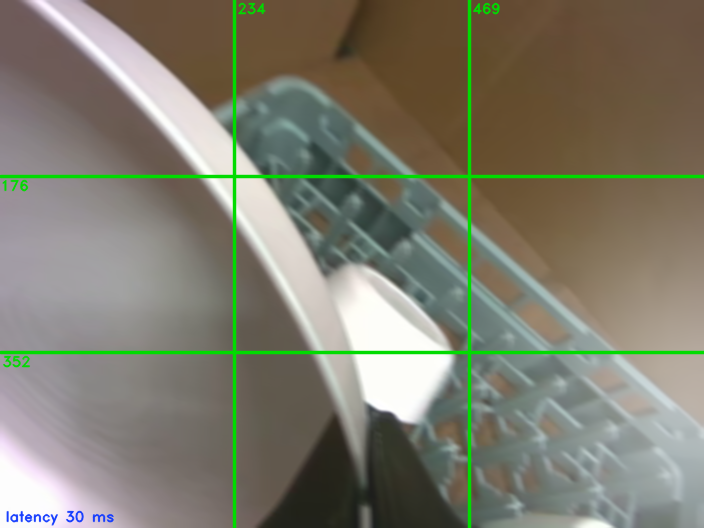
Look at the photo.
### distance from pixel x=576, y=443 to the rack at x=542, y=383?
Approximately 5.8 centimetres.

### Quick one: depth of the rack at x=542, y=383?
Approximately 40.6 centimetres.

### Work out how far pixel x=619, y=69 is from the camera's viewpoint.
Approximately 42.2 centimetres.

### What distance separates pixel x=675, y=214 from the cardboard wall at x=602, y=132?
Approximately 10.3 centimetres.

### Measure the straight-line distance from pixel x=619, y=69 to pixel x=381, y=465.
Approximately 47.3 centimetres.

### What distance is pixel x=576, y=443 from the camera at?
Approximately 40.2 centimetres.

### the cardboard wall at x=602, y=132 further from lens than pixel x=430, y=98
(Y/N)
N.

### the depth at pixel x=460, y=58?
Approximately 52.7 centimetres.

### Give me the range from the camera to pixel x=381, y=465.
Approximately 7.0 centimetres.

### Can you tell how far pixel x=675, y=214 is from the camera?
Approximately 43.7 centimetres.

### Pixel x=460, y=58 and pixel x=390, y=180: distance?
Approximately 21.3 centimetres.

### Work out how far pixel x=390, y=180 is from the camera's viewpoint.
Approximately 41.5 centimetres.

